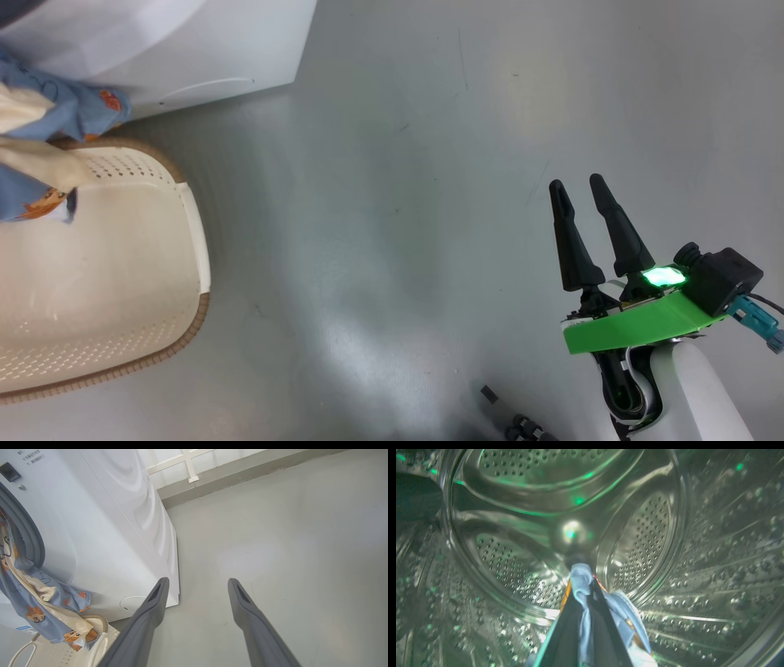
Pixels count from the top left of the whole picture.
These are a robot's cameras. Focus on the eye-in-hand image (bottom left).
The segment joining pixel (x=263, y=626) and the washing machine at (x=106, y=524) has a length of 27.7 cm.
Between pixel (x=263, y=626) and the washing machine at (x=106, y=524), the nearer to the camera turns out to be pixel (x=263, y=626).
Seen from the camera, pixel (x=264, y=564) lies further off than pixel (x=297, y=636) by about 15.8 cm.
